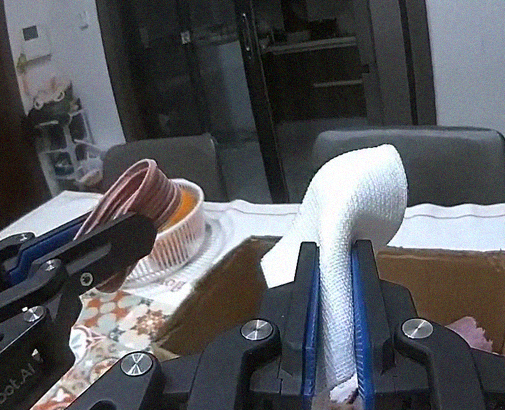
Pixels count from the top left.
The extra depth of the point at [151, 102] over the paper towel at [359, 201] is 189.8 cm.
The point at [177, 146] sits 88.6 cm from the camera.
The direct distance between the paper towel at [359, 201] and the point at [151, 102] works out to 205.5 cm.
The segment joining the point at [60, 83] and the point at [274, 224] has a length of 201.7 cm.
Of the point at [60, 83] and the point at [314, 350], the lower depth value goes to the point at [314, 350].
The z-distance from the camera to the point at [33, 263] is 13.4 cm.
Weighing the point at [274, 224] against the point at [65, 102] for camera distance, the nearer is the point at [274, 224].
